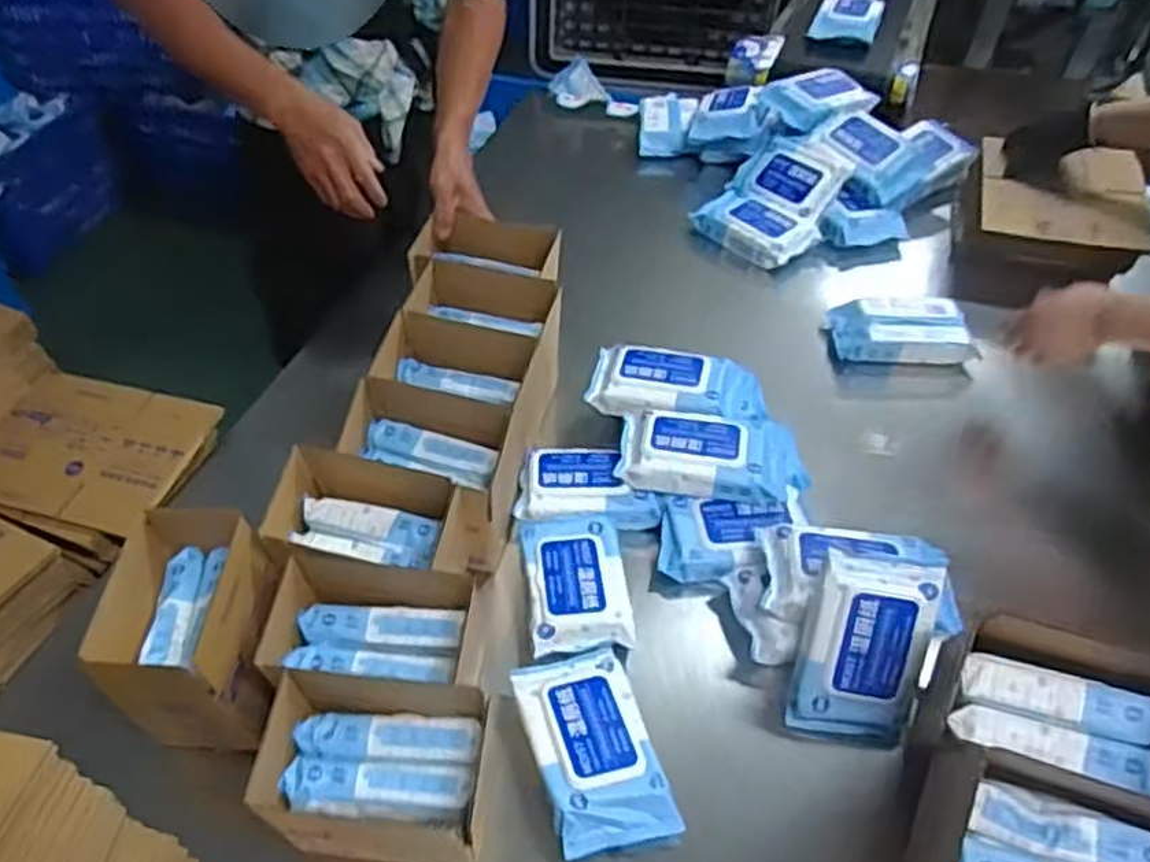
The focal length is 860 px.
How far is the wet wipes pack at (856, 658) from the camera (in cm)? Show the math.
Edge pixels: (890, 561), (834, 738)
Real size ≈ 16.8 cm
Size in pixels = √((890 − 834)² + (738 − 561)²) = 186 px
Depth = focal length × real size / size in pixels = 860 × 16.8 / 186 = 77.7 cm
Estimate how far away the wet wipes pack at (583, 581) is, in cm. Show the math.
Edge pixels: (568, 518), (584, 651)
Real size ≈ 13.6 cm
Size in pixels = √((584 − 568)² + (651 − 518)²) = 134 px
Depth = focal length × real size / size in pixels = 860 × 13.6 / 134 = 87.3 cm
